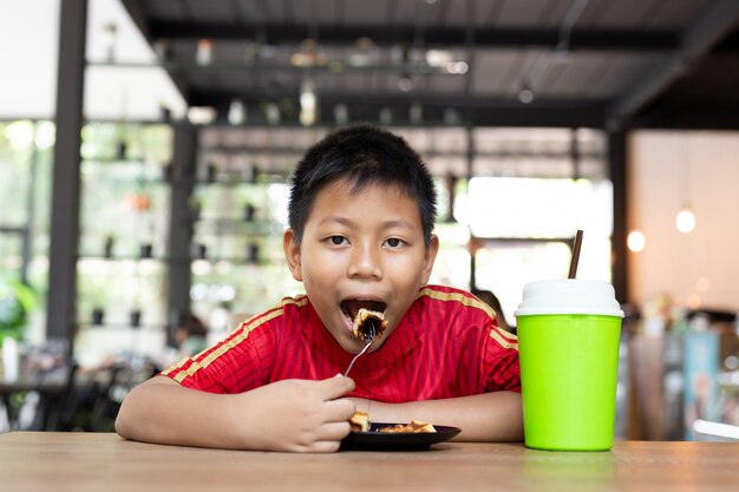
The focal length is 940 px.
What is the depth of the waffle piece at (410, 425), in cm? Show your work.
Edges: (378, 431), (435, 431)
True size ≈ 5.7 cm
Apparent size = 435 - 378 = 57 px
Distance from the camera = focal length × true size / apparent size = 940 × 5.7 / 57 = 94.0 cm
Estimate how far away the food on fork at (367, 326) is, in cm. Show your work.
Edges: (352, 324), (387, 324)
True size ≈ 4.2 cm
Apparent size = 387 - 352 = 35 px
Distance from the camera = focal length × true size / apparent size = 940 × 4.2 / 35 = 112.8 cm
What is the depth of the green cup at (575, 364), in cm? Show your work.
Edges: (568, 279), (568, 450)
True size ≈ 17.0 cm
Apparent size = 450 - 279 = 171 px
Distance from the camera = focal length × true size / apparent size = 940 × 17.0 / 171 = 93.5 cm
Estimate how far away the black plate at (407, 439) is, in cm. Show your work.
Edges: (345, 436), (455, 436)
True size ≈ 10.2 cm
Apparent size = 455 - 345 = 110 px
Distance from the camera = focal length × true size / apparent size = 940 × 10.2 / 110 = 87.2 cm
